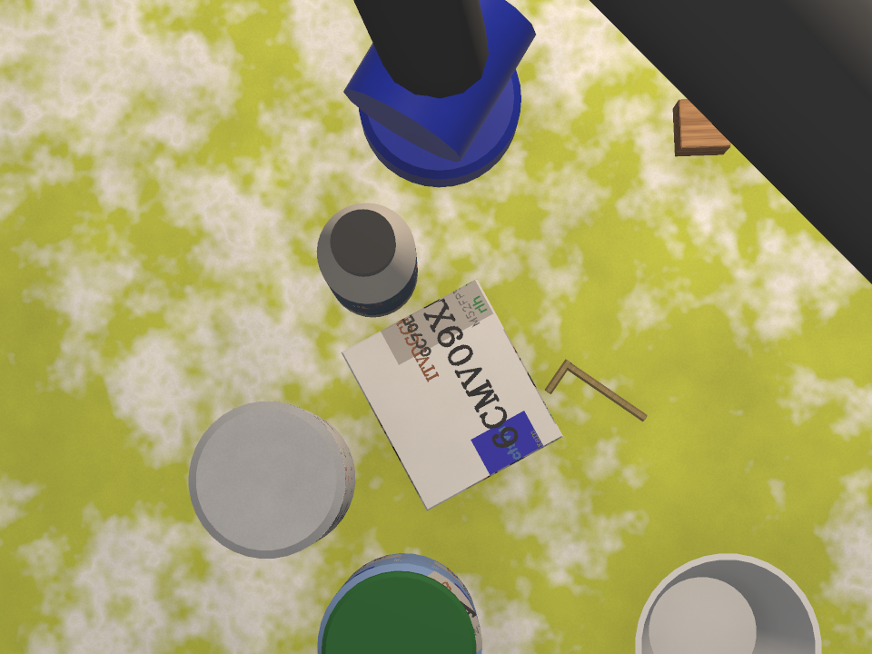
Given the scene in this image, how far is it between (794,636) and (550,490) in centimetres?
14.8

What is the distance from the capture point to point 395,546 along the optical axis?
0.947 metres

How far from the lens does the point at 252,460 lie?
84.0cm

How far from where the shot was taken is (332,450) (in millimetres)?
842

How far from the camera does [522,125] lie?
96.4 centimetres

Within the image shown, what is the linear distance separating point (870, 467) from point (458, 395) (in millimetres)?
224

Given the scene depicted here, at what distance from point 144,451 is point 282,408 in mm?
138

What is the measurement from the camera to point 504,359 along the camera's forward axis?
923 mm

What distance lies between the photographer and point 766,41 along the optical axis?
0.425 metres

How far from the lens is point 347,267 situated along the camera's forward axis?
0.824 meters

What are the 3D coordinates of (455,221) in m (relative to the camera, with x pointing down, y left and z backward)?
(-0.057, -0.010, -0.960)

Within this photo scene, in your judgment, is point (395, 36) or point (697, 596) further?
point (697, 596)

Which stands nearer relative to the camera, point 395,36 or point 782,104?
point 782,104

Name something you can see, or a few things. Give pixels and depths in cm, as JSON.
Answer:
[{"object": "bottle", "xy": [368, 259], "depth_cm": 82.4}, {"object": "block", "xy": [696, 133], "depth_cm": 93.7}]

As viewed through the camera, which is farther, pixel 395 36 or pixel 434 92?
pixel 434 92

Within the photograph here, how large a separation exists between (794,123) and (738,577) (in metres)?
0.514

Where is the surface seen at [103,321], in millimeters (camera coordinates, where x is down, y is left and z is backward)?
(-3, 177, -956)

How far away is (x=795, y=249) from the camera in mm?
959
